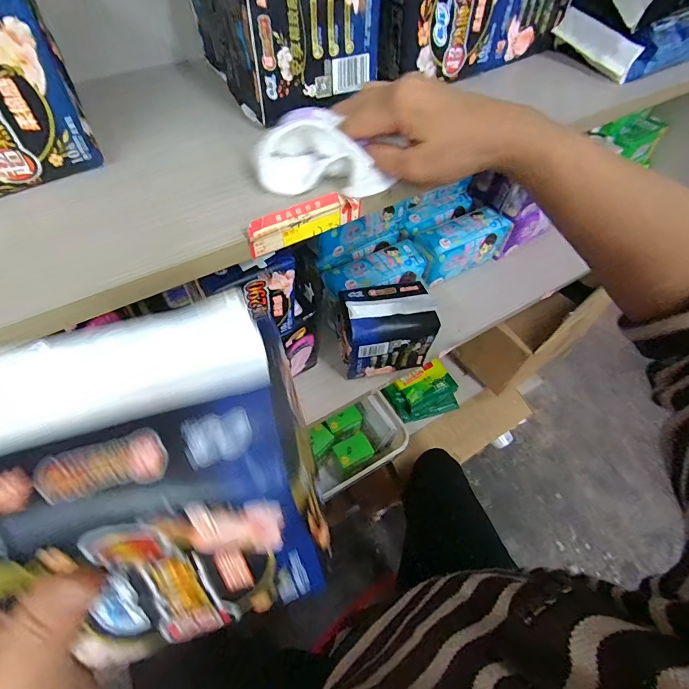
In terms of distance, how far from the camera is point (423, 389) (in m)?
0.885

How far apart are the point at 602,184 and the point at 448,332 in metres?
0.381

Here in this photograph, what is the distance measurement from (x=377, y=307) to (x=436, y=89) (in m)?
0.262

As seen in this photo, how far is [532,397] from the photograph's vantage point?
4.552 ft

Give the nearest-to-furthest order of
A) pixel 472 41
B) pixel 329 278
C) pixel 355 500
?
1. pixel 472 41
2. pixel 329 278
3. pixel 355 500

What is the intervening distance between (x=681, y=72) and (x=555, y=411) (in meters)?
1.083

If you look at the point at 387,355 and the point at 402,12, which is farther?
the point at 387,355

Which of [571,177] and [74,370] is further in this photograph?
[571,177]

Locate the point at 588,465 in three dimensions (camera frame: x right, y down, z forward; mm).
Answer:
(752, 374, 1218)

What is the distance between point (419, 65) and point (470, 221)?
1.007 ft

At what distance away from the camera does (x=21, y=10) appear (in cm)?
21.9

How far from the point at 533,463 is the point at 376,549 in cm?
57.7

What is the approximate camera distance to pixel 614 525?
1.119 metres

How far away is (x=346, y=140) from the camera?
27.0cm

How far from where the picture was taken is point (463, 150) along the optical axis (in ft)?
0.859

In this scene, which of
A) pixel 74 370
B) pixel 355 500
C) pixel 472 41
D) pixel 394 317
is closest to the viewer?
pixel 74 370

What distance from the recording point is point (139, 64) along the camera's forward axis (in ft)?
1.311

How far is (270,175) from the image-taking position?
28.0cm

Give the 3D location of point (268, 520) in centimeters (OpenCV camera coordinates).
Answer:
(-2.6, 6.1, 13.6)

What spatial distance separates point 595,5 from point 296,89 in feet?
1.109

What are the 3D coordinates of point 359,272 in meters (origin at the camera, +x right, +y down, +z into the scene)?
(0.021, -0.102, 0.563)

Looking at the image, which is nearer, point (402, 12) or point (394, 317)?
point (402, 12)

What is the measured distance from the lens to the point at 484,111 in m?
0.247
